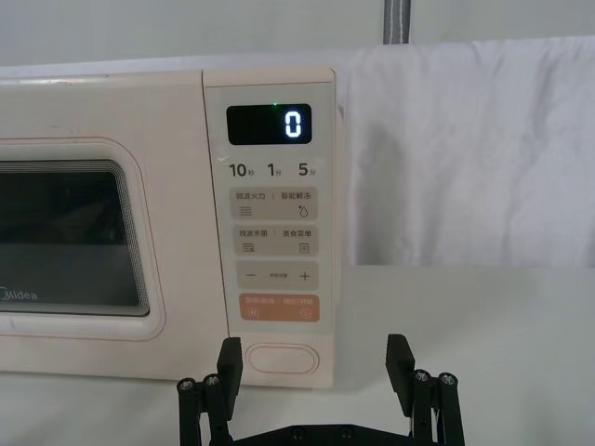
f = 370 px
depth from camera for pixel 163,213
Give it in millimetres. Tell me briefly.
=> From the lens, pixel 163,213 is about 255 mm away.
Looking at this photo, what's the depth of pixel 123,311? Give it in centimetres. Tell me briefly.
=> Pixel 123,311 is at a depth of 29.4 cm.
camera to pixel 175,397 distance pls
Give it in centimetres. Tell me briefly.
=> Measured from the camera, pixel 175,397 is 30.4 cm away.
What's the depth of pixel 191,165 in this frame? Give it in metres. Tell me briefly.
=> From where the picture was taken, pixel 191,165 is about 0.241 m away.
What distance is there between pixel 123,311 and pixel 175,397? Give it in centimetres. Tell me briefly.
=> From pixel 123,311 to pixel 175,397 it is 8.4 cm.
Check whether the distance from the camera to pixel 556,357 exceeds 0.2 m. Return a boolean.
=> true
